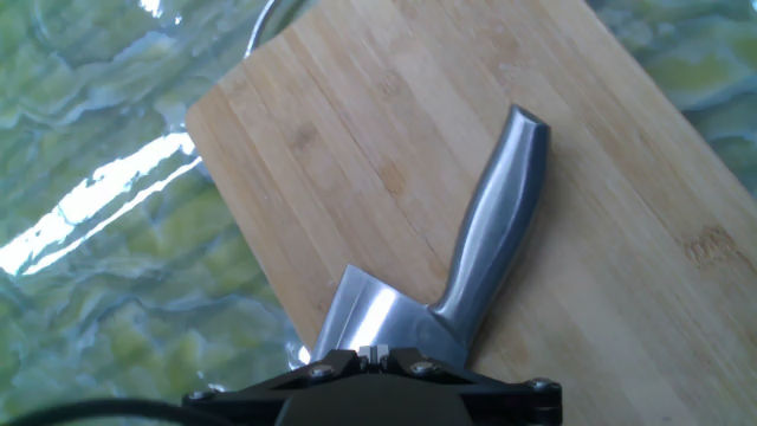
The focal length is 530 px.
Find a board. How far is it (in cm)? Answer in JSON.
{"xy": [345, 128], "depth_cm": 31.5}
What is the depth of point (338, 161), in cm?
31.5
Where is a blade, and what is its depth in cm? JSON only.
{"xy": [374, 317], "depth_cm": 29.3}
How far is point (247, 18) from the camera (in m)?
0.366
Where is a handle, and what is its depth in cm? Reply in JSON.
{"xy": [511, 182], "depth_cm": 25.7}
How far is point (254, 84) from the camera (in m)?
0.339
